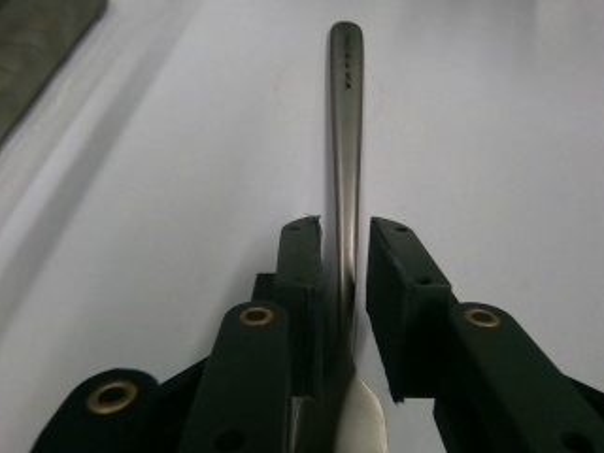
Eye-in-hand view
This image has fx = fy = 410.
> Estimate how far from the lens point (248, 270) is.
11.8 centimetres
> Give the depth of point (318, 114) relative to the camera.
14.5 centimetres
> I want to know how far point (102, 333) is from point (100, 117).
7.3 centimetres
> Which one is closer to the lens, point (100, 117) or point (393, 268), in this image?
Point (393, 268)
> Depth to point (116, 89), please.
14.3 centimetres
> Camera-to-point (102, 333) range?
10.8 centimetres
